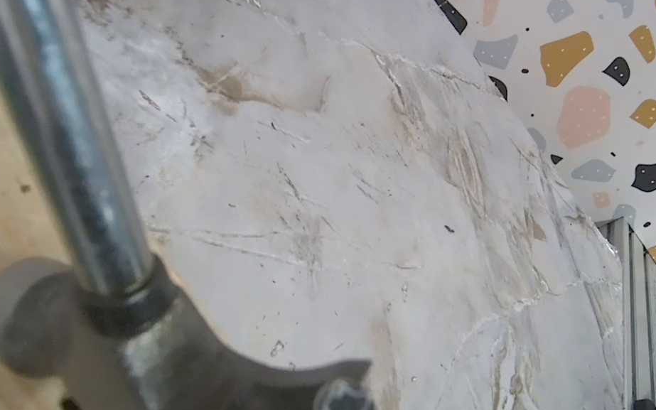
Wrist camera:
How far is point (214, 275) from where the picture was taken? 17.6 centimeters
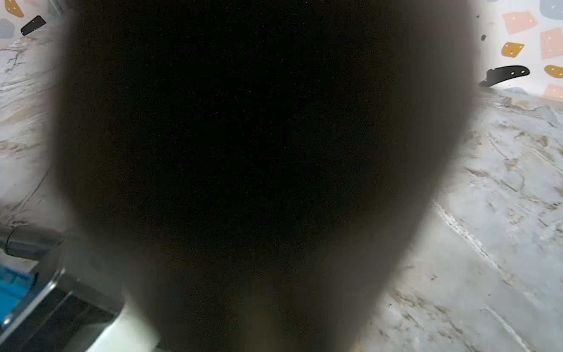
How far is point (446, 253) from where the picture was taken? 26.8 centimeters
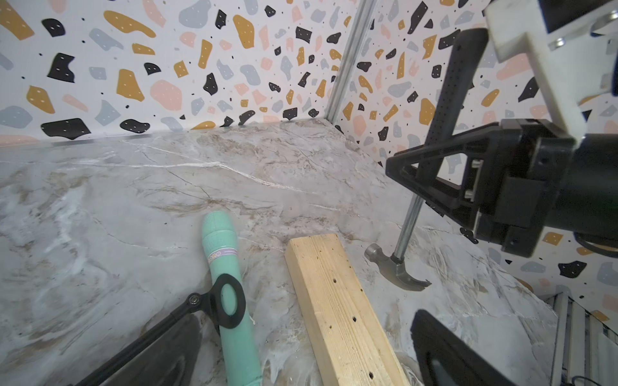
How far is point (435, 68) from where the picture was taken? 51.5 centimeters
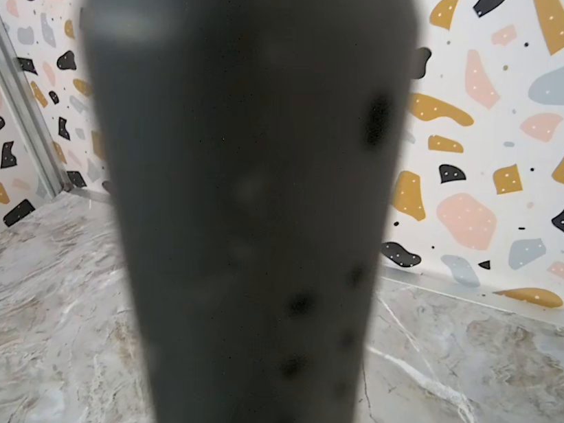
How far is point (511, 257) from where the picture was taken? 47.0 centimeters
